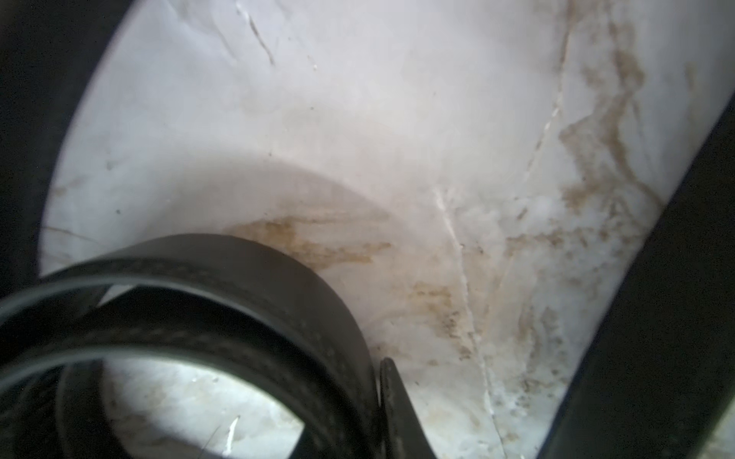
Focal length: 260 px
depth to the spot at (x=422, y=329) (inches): 3.7
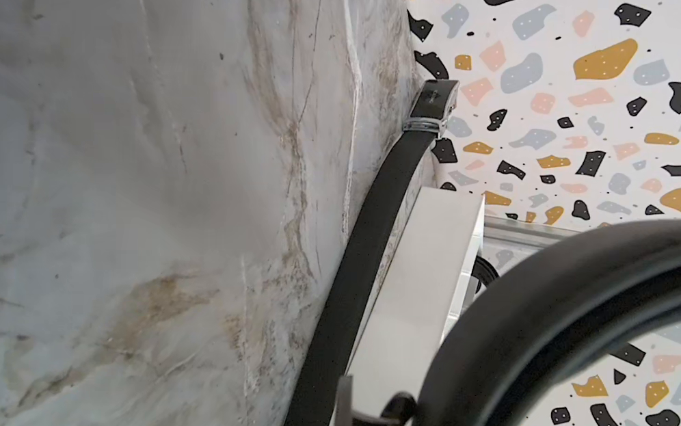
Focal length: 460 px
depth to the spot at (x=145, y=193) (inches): 7.3
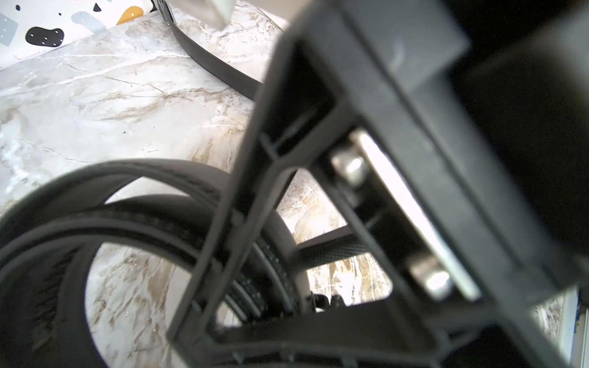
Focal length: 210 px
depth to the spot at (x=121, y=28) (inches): 14.0
